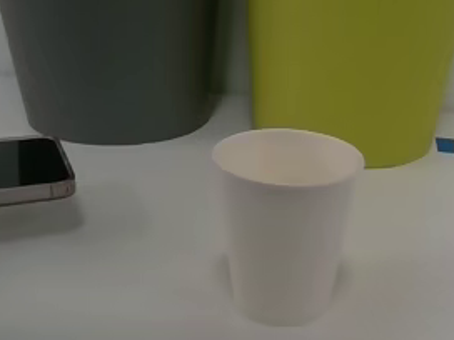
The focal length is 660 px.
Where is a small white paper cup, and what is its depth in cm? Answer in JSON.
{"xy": [284, 225], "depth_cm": 29.1}
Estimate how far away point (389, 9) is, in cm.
45.6
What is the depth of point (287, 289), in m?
0.317
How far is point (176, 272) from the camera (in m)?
0.371
